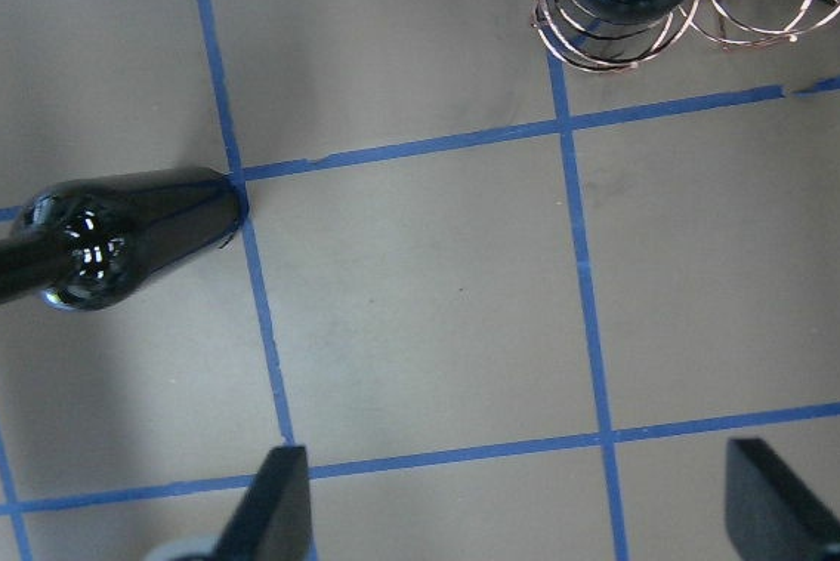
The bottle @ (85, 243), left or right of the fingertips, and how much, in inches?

8.0 inches to the left.

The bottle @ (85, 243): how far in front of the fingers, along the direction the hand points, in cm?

18.9 centimetres.

